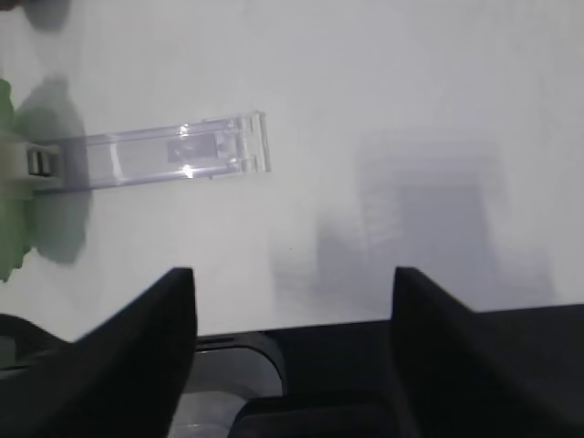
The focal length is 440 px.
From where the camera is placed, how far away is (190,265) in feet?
0.92

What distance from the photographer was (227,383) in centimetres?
28.0

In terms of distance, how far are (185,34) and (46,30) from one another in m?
0.09

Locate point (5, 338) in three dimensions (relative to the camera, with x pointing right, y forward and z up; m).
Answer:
(-0.181, 0.281, -0.084)

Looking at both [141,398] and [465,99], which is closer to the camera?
[141,398]

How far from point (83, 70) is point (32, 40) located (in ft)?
0.13

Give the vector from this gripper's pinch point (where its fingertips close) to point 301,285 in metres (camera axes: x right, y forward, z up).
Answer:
(0.005, 0.154, -0.025)

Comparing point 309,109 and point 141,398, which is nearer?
point 141,398

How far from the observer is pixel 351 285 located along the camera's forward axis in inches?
10.84

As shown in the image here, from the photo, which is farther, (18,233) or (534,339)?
(534,339)

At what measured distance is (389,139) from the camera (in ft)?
0.91

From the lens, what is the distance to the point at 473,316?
92mm

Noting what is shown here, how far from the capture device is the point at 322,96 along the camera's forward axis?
0.28 metres

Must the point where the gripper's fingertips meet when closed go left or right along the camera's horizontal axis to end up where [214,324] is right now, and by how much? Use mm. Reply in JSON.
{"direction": "left", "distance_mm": 49}

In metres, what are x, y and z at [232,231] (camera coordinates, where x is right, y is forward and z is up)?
(-0.039, 0.279, -0.017)

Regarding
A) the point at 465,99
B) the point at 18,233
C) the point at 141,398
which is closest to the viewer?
the point at 141,398

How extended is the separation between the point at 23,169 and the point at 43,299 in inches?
3.47

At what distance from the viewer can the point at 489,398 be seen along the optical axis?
0.07 meters

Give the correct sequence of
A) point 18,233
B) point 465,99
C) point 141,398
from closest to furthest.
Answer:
point 141,398 → point 18,233 → point 465,99

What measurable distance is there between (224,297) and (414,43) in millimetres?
198

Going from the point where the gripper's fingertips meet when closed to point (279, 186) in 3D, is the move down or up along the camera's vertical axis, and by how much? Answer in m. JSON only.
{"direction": "up", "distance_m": 0.037}

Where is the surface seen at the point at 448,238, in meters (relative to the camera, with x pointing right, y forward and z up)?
(0.095, 0.275, -0.021)

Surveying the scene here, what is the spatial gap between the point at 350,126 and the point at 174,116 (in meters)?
0.11

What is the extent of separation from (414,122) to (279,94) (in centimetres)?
8.6

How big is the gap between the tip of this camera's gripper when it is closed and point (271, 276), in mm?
157

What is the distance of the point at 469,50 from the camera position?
279 millimetres

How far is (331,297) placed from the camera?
0.28m
